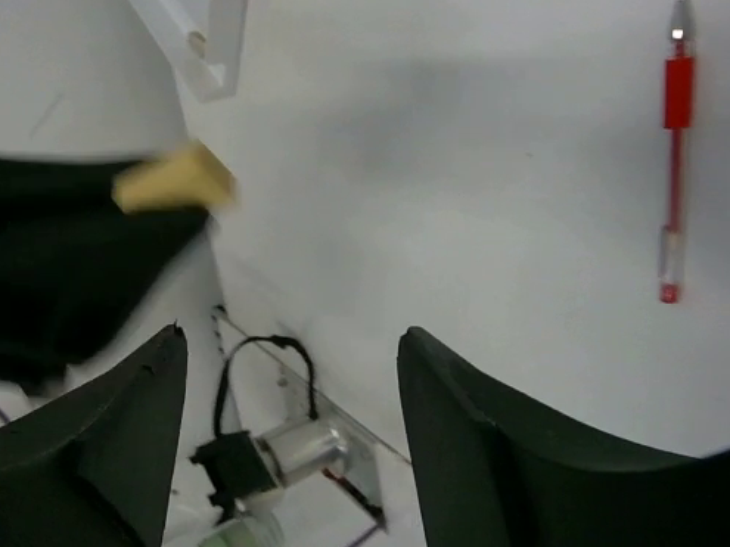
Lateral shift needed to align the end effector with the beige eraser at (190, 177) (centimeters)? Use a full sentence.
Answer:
The horizontal offset in the image from the tool tip to the beige eraser at (190, 177) is 3.2 cm left.
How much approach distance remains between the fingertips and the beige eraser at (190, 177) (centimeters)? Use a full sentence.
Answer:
The remaining forward travel before the fingers are even with the beige eraser at (190, 177) is 5.4 cm.
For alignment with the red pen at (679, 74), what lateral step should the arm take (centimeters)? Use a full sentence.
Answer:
The horizontal offset in the image from the tool tip to the red pen at (679, 74) is 16.1 cm right.
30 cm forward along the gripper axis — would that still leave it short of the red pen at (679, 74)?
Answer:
no
